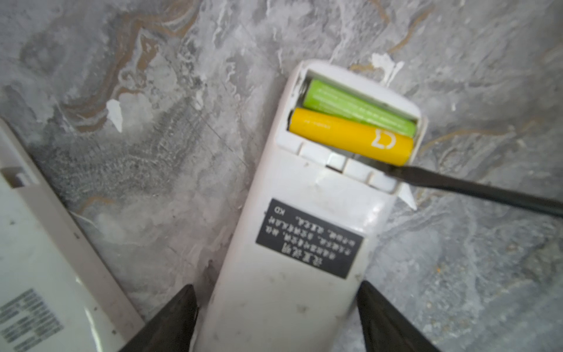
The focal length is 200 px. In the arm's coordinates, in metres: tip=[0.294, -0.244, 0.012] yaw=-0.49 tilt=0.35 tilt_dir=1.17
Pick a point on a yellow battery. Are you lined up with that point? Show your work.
Yellow battery: pixel (368, 141)
Where the gripper would land: (273, 295)
Offset right in the image ≈ 0.034 m
Offset up in the image ≈ 0.066 m
Image right, in the arm's axes = (cos(yaw), sin(yaw)) = (cos(-0.49), sin(-0.49)) = (0.882, -0.471)
Image up, in the arm's axes = (-sin(yaw), cos(yaw)) = (0.471, 0.882)
Move = offset right * image right + offset up * image up = 0.034 * (0.882, -0.471) + 0.066 * (0.471, 0.882) = (0.061, 0.042) m
Target = tip + move = (0.294, -0.244) + (0.061, 0.042) = (0.355, -0.202) m
Distance to move = sqrt(0.061^2 + 0.042^2) = 0.074 m
Lined up (within 0.02 m)? 0.074 >= 0.02, so no
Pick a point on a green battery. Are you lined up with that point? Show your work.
Green battery: pixel (327, 99)
Where the gripper would land: (273, 295)
Offset right in the image ≈ 0.020 m
Offset up in the image ≈ 0.080 m
Image right, in the arm's axes = (cos(yaw), sin(yaw)) = (cos(-0.49), sin(-0.49)) = (0.882, -0.471)
Image up, in the arm's axes = (-sin(yaw), cos(yaw)) = (0.471, 0.882)
Move = offset right * image right + offset up * image up = 0.020 * (0.882, -0.471) + 0.080 * (0.471, 0.882) = (0.055, 0.061) m
Target = tip + move = (0.294, -0.244) + (0.055, 0.061) = (0.349, -0.183) m
Distance to move = sqrt(0.055^2 + 0.061^2) = 0.082 m
Lined up (within 0.02 m)? 0.082 >= 0.02, so no
